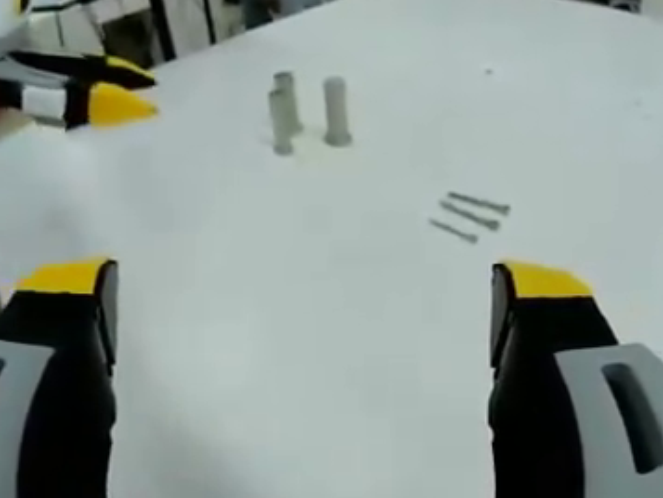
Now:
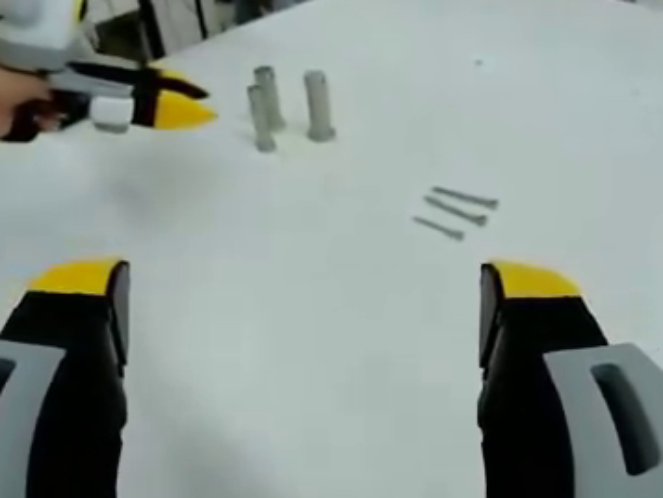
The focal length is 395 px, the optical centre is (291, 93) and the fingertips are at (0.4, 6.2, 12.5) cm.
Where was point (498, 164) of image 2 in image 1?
[508, 169]
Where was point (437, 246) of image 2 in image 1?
[451, 249]
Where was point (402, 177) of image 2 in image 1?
[416, 182]
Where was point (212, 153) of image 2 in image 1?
[231, 156]
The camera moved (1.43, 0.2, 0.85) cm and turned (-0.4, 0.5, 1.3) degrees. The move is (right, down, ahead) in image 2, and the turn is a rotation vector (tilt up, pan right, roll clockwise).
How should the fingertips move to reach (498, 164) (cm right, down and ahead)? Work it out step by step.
In image 1: (508, 169)
Lens distortion: too large to triangulate
Depth ≈ 29.3 cm
Right of the camera ≈ 17.2 cm
Down from the camera ≈ 5.9 cm
Offset = (right, down, depth) - fingertips = (17.2, 5.9, 29.3) - (0.4, 6.2, 12.5) = (16.8, -0.3, 16.8) cm
Between the fingers? no
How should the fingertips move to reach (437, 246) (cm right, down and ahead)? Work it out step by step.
In image 1: (451, 249)
Lens distortion: too large to triangulate
Depth ≈ 23.1 cm
Right of the camera ≈ 9.5 cm
Down from the camera ≈ 10.0 cm
Offset = (right, down, depth) - fingertips = (9.5, 10.0, 23.1) - (0.4, 6.2, 12.5) = (9.1, 3.8, 10.6) cm
Between the fingers? no
